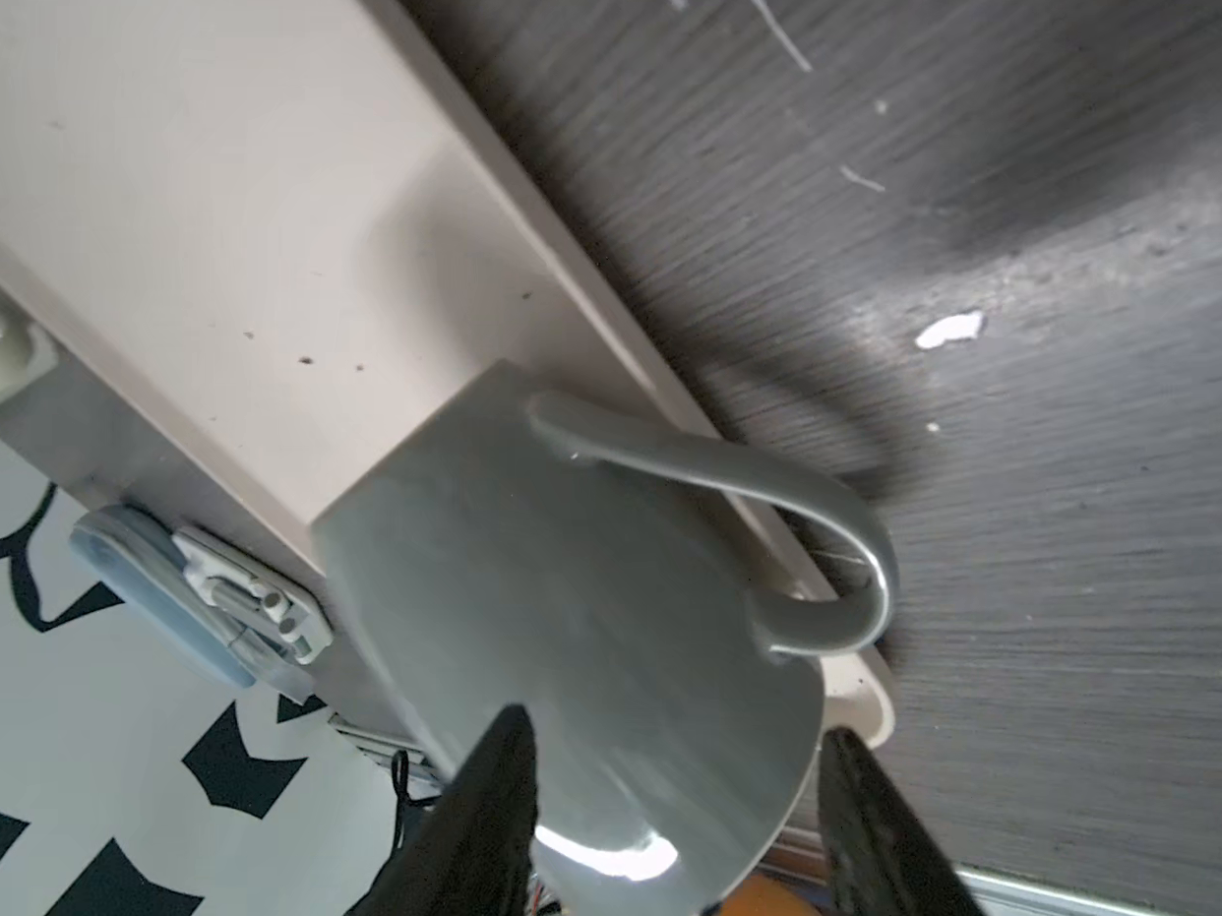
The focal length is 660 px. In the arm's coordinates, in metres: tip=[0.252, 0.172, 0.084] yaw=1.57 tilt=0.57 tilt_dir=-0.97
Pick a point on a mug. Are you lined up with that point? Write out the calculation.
Mug: pixel (532, 575)
Going straight down, the gripper lands at: (828, 407)
Error right in the image ≈ -0.037 m
Error up in the image ≈ -0.006 m
Image right, in the arm's axes = (cos(yaw), sin(yaw)) = (cos(1.57), sin(1.57)) = (0.001, 1.000)
Image up, in the arm's axes = (-sin(yaw), cos(yaw)) = (-1.000, 0.001)
Move = error right × image right + error up × image up = -0.037 × (0.001, 1.000) + (-0.006) × (-1.000, 0.001) = (0.006, -0.037) m
New position = tip + move = (0.252, 0.172) + (0.006, -0.037) = (0.258, 0.135) m
Distance to move = √(0.006² + (-0.037)²) = 0.037 m
Lined up (within 0.02 m)? 0.037 ≥ 0.02, so no
